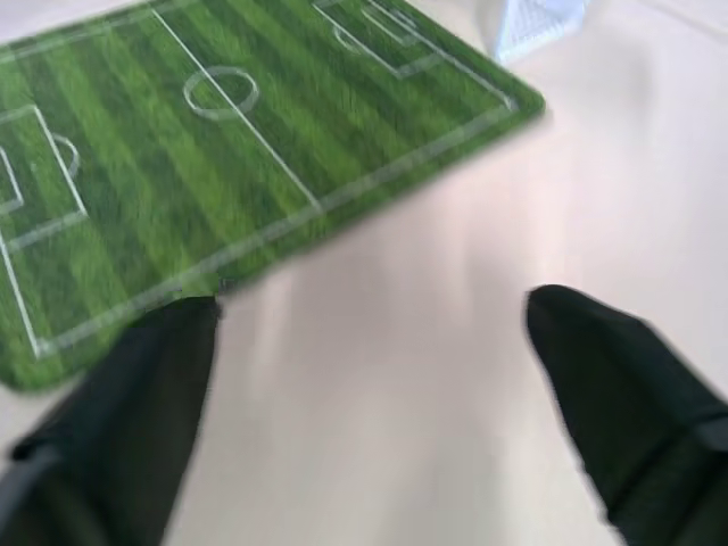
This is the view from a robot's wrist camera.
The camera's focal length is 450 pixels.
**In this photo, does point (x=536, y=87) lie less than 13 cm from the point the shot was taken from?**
No.

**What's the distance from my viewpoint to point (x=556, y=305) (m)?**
Roughly 0.089 m.

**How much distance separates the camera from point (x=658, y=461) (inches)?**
Roughly 2.5 in.

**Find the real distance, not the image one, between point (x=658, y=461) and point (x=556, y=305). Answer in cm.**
Looks like 3.3 cm.

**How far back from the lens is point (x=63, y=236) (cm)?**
I'd estimate 16.6 cm.

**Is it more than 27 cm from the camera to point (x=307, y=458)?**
No.

